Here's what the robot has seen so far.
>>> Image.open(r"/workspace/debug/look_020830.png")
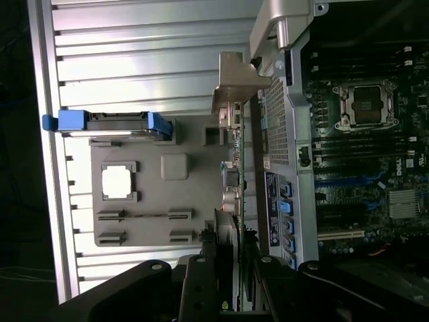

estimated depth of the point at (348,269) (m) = 0.381
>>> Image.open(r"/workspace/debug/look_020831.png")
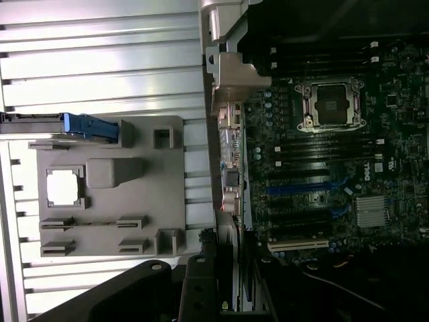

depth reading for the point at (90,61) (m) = 0.393
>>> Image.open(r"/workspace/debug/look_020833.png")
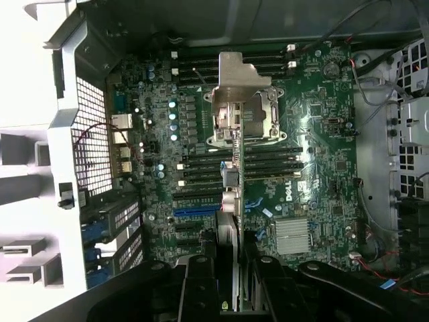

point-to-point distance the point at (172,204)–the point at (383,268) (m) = 0.295
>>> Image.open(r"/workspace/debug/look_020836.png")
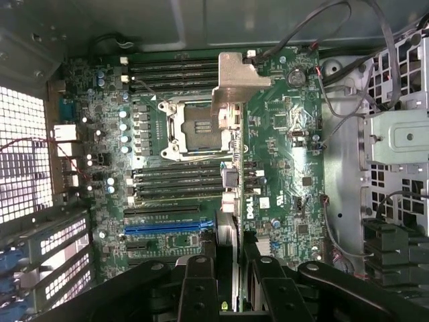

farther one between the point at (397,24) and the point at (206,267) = point at (397,24)
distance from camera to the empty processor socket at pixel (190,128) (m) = 0.310
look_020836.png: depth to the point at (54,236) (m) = 0.242
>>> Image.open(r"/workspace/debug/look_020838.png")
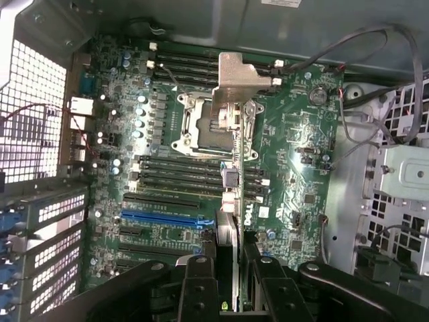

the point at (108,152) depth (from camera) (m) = 0.312
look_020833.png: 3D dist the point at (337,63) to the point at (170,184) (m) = 0.265
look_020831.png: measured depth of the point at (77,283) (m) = 0.406
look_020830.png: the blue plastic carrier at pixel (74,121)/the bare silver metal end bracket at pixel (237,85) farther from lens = blue plastic carrier
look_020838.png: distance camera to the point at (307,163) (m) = 0.315
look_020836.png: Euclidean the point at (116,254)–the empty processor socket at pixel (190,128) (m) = 0.176
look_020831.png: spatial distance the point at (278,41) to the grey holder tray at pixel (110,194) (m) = 0.326
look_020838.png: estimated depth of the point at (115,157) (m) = 0.313
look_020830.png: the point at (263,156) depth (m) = 0.411
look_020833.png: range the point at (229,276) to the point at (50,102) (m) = 0.347
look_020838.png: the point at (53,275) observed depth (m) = 0.255
